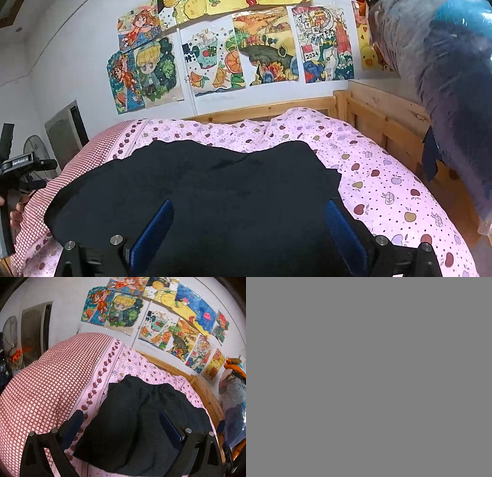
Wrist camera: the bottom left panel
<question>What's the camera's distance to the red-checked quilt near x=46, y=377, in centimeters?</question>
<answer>approximately 19.0 cm</answer>
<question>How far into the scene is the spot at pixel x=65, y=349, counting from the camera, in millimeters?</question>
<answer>approximately 282 mm</answer>
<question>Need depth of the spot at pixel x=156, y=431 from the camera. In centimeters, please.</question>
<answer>approximately 15.3 cm</answer>
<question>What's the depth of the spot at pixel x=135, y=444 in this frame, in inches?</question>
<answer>approximately 5.3 in</answer>
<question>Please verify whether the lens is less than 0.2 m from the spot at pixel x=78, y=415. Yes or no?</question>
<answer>yes</answer>
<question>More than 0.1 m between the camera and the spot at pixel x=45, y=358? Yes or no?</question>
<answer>yes</answer>
